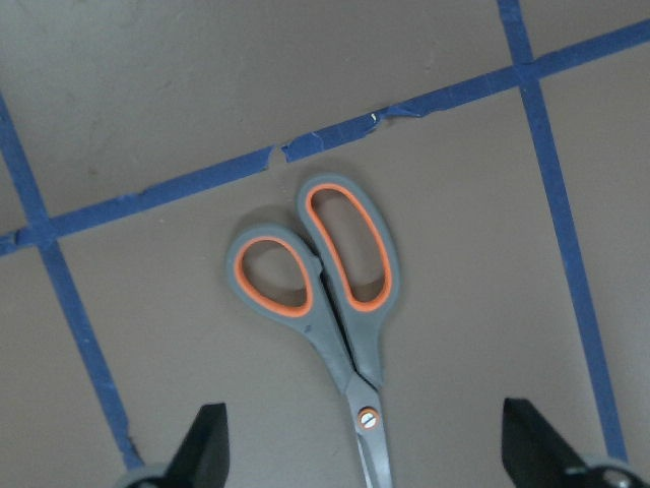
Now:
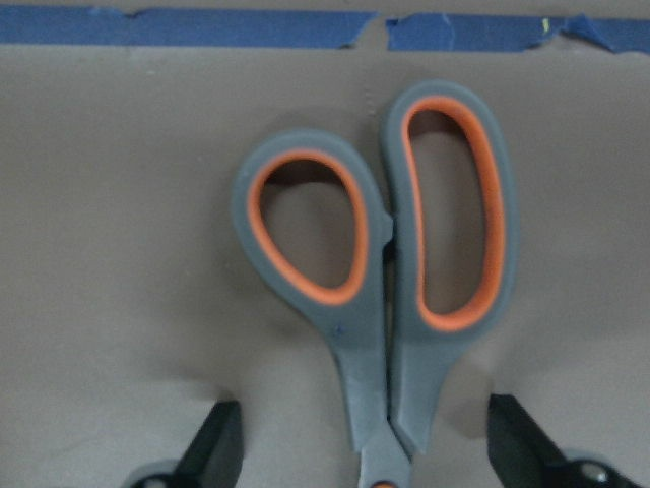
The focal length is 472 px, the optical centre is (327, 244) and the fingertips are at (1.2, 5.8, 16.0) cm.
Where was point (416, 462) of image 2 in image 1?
[380, 389]
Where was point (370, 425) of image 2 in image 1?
[345, 377]
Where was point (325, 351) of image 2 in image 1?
[304, 342]
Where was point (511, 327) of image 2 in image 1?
[414, 296]
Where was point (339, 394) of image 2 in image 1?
[321, 365]
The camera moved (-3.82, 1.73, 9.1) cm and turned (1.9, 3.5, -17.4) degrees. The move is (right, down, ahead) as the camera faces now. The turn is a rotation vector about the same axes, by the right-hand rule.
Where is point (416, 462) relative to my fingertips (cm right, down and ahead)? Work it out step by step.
Match in image 1: (380, 389)
Lens distortion: small
With the camera's turn undone = (380, 389) rotated by (-1.9, -3.5, 17.4) degrees = (303, 411)
Disparity in x = 303 - 416 = -113 px
Pixels from centre = 303 - 327 = -24 px
Depth = (focal length × move right - pixels from centre × move ahead) / disparity = (472 × (-3.82) - (-24) × 9.1) / (-113) = (-1803.04 - (-218.4)) / (-113) = -1584.64 / (-113) = 14.0 cm
Right of the camera = (x - centre x) × depth / focal length = (416 - 327) × 14.0 / 472 = 2.6 cm
Down from the camera = (y - centre y) × depth / focal length = (462 - 244) × 14.0 / 472 = 6.5 cm
Offset = (right, down, depth) - fingertips = (2.6, 6.5, 14.0) - (1.2, 5.8, 16.0) = (1.4, 0.7, -2.0) cm
Between the fingers? yes
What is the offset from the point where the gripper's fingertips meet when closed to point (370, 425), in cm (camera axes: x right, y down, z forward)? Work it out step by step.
Match in image 1: (345, 377)
Lens distortion: small
With the camera's turn undone = (345, 377) rotated by (-1.9, -3.5, 17.4) degrees = (273, 389)
Disparity in x = 273 - 370 = -97 px
Pixels from centre = 273 - 327 = -54 px
Depth = (focal length × move right - pixels from centre × move ahead) / disparity = (472 × (-3.82) - (-54) × 9.1) / (-97) = (-1803.04 - (-491.4)) / (-97) = -1311.64 / (-97) = 13.5 cm
Right of the camera = (x - centre x) × depth / focal length = (370 - 327) × 13.5 / 472 = 1.2 cm
Down from the camera = (y - centre y) × depth / focal length = (425 - 244) × 13.5 / 472 = 5.2 cm
Offset = (right, down, depth) - fingertips = (1.2, 5.2, 13.5) - (1.2, 5.8, 16.0) = (0.0, -0.6, -2.5) cm
Between the fingers? yes
